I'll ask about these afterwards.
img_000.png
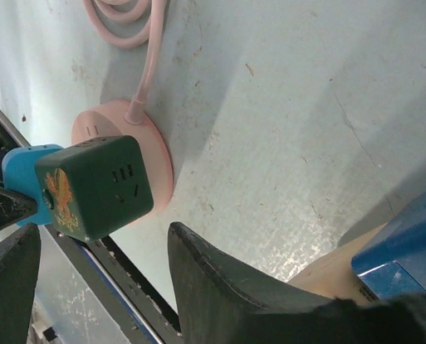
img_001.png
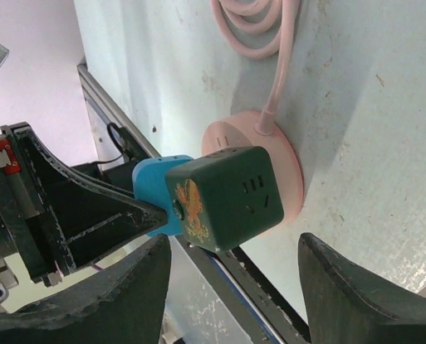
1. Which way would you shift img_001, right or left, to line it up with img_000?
left
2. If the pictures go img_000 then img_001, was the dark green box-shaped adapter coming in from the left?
yes
